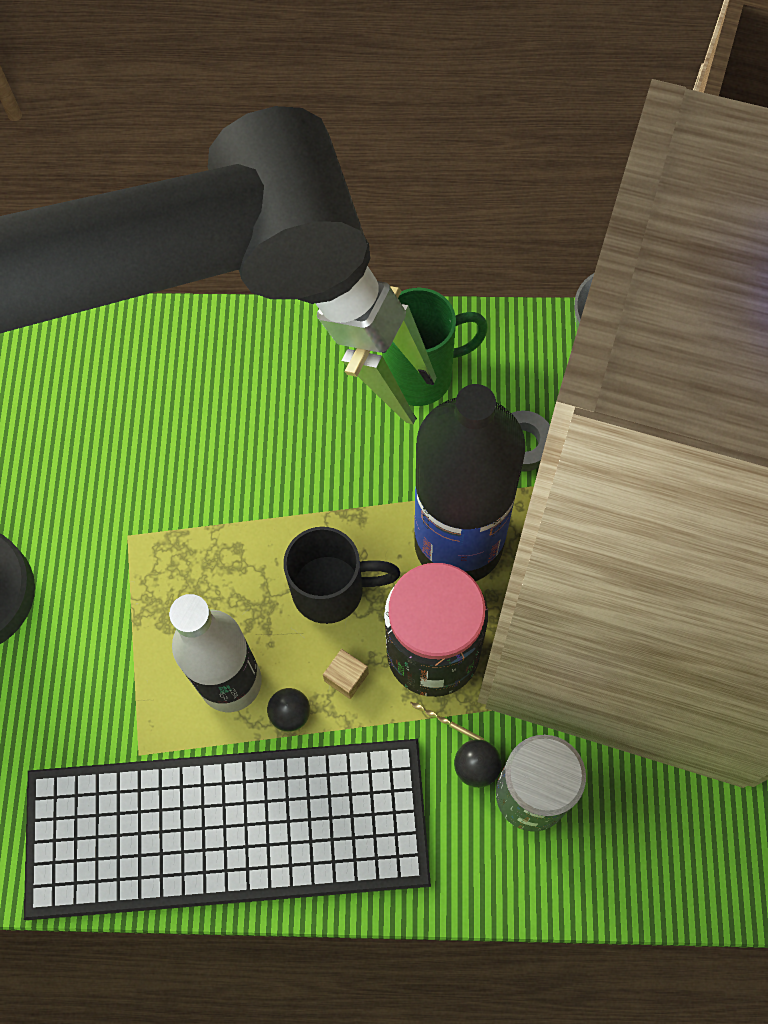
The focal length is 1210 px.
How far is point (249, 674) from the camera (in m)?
1.070
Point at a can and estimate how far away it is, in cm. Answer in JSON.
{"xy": [540, 782], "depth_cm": 98.5}
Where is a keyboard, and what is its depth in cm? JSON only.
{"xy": [224, 829], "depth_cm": 108.1}
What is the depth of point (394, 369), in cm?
118.6
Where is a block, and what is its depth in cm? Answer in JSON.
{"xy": [345, 673], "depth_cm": 111.4}
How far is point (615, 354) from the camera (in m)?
0.545
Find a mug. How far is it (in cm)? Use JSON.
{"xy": [432, 332], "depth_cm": 123.0}
